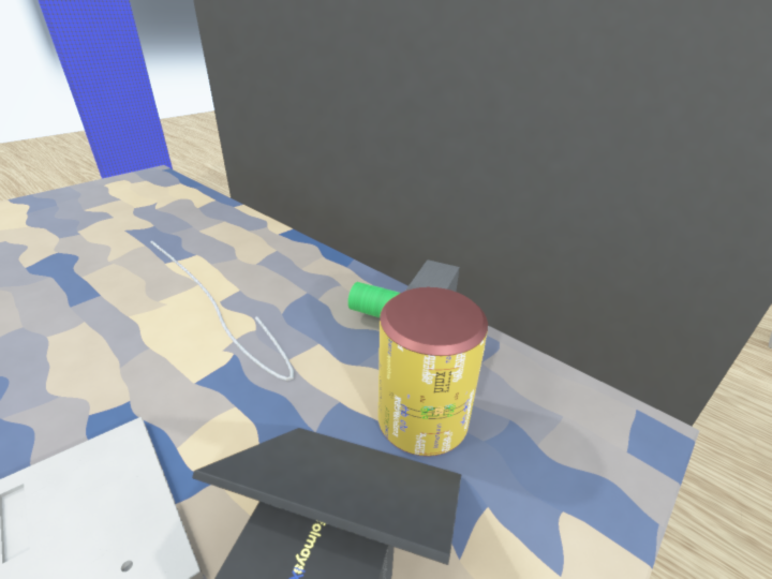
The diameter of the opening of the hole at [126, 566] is 0.6 cm.
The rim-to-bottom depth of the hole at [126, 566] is 0.5 cm.
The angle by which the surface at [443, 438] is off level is 90°.
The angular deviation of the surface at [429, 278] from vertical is 90°.
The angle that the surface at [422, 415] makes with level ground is 90°.
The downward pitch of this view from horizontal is 34°.
